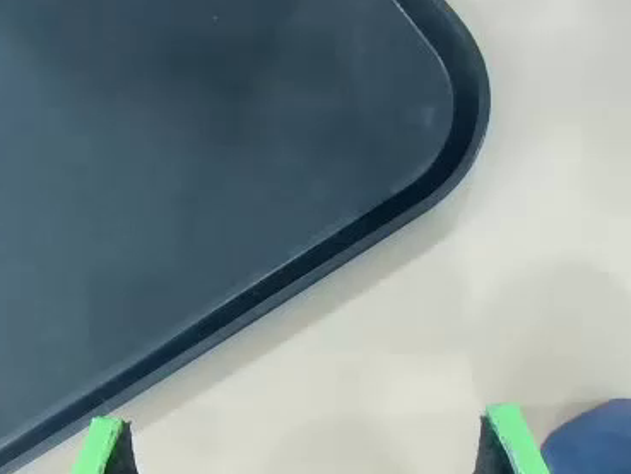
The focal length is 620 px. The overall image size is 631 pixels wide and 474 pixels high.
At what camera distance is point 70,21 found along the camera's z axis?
282 millimetres

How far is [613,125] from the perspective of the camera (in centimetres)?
25.3

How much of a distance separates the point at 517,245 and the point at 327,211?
0.081 meters

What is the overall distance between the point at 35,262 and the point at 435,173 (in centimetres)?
18.2

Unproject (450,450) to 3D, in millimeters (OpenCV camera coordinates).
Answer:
(56, 88, 240)

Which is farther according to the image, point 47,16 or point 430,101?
point 47,16

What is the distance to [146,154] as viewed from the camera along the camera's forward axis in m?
0.267

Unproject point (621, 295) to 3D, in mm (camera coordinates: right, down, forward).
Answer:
(131, 24, 242)

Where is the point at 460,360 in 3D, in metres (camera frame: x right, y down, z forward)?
(0.060, 0.050, 0.245)

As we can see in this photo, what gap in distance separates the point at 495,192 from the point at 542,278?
41 millimetres

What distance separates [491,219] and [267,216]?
0.094 metres

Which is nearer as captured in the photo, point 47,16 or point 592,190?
point 592,190

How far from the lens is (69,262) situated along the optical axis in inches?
10.36

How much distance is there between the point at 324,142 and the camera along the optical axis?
26.0 cm

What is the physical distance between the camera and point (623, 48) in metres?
0.258

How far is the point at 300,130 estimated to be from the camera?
0.262m

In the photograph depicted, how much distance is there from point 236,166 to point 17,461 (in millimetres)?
163

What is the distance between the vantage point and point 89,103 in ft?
0.898

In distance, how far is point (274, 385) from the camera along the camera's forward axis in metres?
0.251

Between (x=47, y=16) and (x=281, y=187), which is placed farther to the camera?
(x=47, y=16)

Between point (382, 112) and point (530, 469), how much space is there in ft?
0.593
